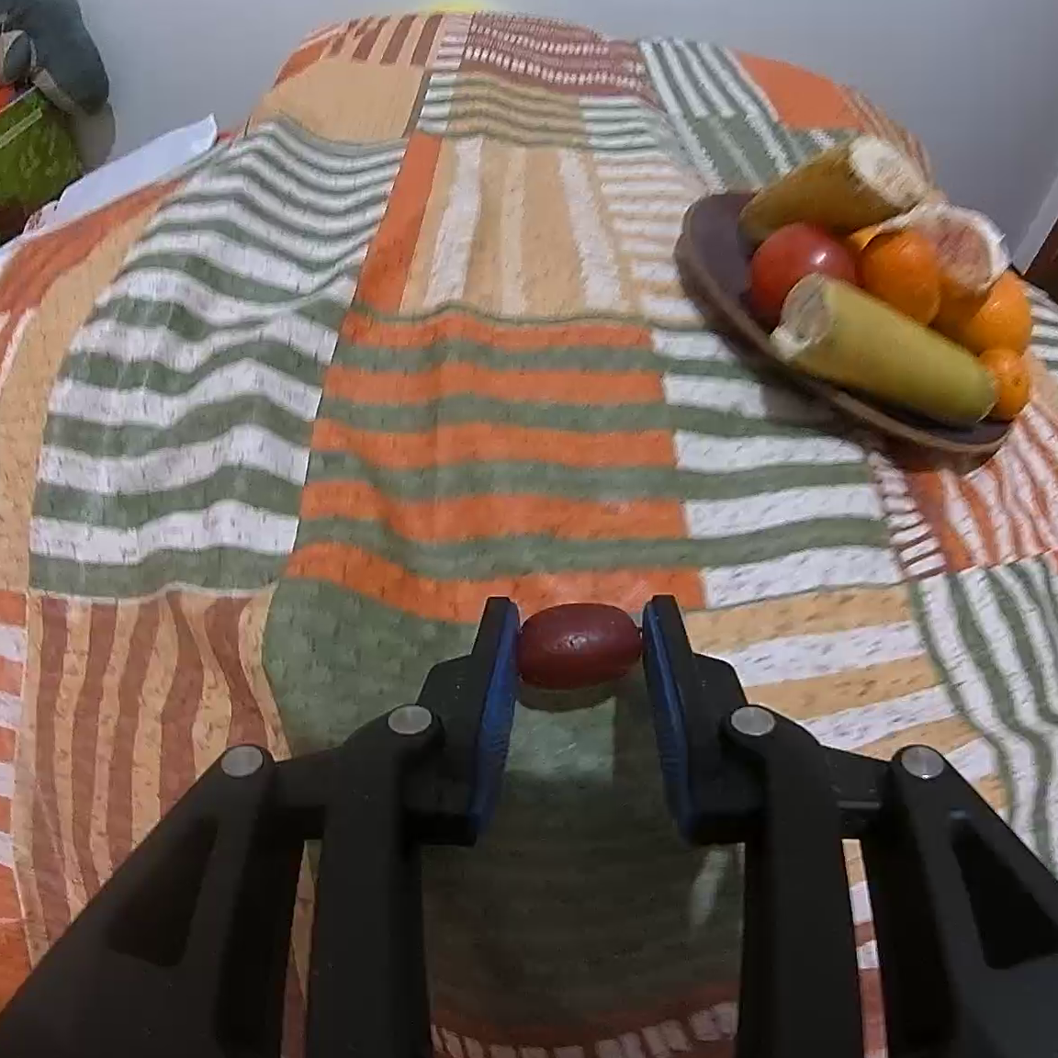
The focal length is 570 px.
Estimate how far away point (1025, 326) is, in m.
0.215
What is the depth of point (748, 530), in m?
0.170
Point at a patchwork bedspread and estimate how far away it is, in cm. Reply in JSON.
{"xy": [490, 392], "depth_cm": 18.2}
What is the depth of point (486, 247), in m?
0.228
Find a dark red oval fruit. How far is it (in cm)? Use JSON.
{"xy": [578, 658], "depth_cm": 11.3}
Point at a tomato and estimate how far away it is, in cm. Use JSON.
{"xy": [799, 260], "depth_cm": 19.8}
